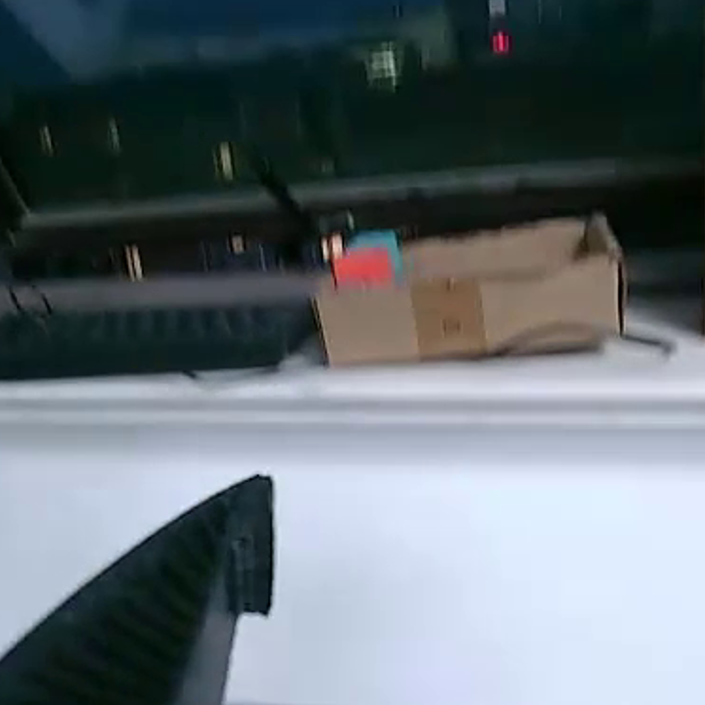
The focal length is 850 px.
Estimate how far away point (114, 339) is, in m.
0.618
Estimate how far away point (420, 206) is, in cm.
68.5
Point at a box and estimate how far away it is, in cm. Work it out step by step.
Position in the image: (539, 286)
Edge pixels: (316, 306), (621, 279)
Size in pixels = √((621 − 316)² + (306 − 279)²) = 306 px
Physical size ≈ 18.9 cm
Depth = focal length × physical size ÷ size in pixels = 850 × 18.9 ÷ 306 = 52.5 cm
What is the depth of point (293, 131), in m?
0.695
